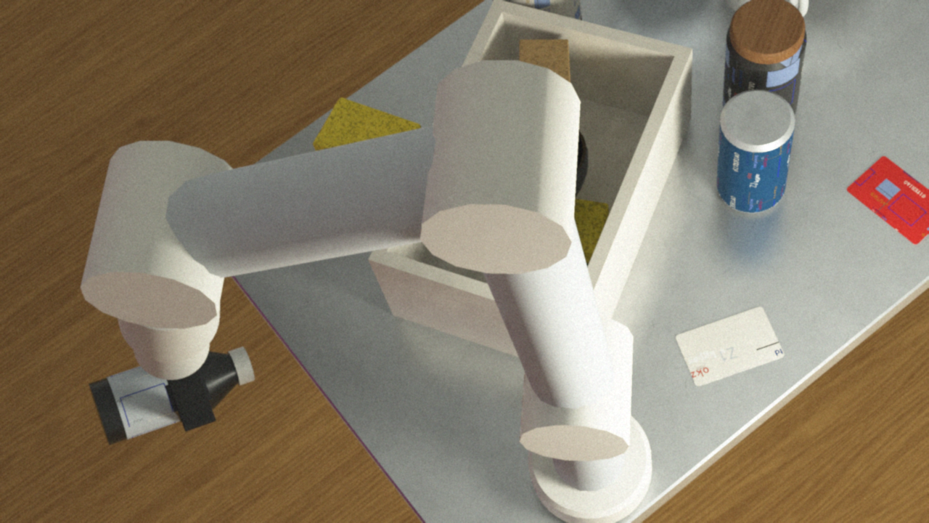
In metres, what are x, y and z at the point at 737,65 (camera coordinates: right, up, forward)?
(0.253, 0.182, 1.253)

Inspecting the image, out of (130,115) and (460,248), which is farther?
(130,115)

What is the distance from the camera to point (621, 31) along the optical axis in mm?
1274

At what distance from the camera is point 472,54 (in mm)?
1285

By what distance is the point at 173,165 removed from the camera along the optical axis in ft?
2.667

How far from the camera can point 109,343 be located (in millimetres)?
2200

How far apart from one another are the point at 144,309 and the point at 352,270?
515 millimetres

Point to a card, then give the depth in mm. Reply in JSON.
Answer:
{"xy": [894, 198], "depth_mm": 1288}

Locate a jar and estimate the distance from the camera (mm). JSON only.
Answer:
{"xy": [765, 50], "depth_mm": 1224}

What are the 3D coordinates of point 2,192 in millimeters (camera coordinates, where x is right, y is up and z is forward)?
(-811, 120, 2365)

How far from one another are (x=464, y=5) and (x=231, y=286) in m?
0.658

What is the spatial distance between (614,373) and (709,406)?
0.809 feet

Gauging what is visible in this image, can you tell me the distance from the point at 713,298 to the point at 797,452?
776 millimetres

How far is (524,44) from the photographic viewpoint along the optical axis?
1285 millimetres

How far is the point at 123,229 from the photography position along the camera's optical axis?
79.5 cm

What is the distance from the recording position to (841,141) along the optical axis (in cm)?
132.5

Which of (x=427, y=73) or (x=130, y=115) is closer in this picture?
(x=427, y=73)

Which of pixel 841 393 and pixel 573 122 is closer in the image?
pixel 573 122

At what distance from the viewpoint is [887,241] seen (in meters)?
1.270
